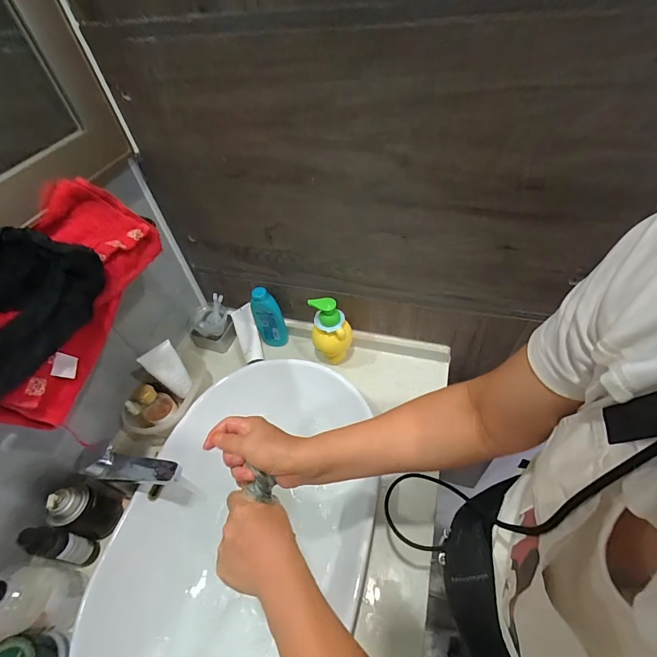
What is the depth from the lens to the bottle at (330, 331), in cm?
74.0
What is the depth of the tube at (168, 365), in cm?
67.8
